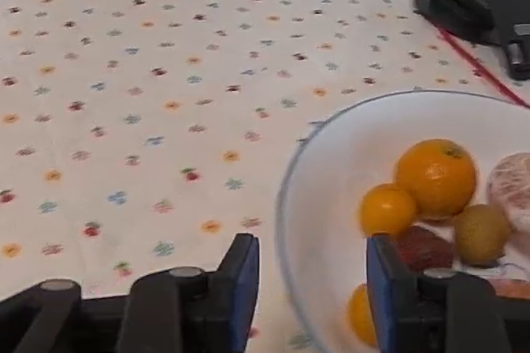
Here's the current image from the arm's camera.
Imagine someone sliding the white bowl at 355,148 over to the small orange fruit at 439,174. Right or left, in the image?
Answer: right
Is the small orange fruit at 439,174 over 3 inches across?
Answer: No
